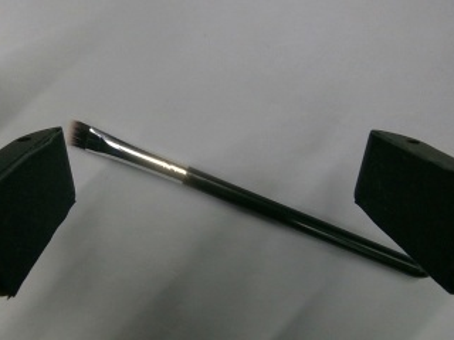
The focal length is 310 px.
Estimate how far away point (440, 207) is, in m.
0.07
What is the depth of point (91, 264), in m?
0.12
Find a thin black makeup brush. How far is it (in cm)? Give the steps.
Location: (230, 194)
Edges: (71, 131), (425, 276)
Size in pixels = √((425 - 71)² + (276 - 131)²) = 383 px
Actual size ≈ 15.3 cm
Distance = focal length × actual size / size in pixels = 310 × 15.3 / 383 = 12.4 cm
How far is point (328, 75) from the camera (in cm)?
12.9
